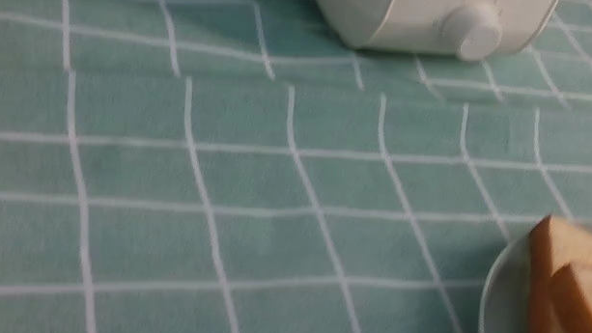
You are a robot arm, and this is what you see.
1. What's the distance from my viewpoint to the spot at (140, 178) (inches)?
14.2 in
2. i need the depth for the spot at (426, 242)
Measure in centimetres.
39.3 cm
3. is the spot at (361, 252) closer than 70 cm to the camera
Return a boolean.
true
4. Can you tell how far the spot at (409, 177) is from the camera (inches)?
16.5 in
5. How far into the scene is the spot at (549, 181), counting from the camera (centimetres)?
44.7 cm
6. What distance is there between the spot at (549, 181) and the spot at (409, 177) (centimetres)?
8.3 cm
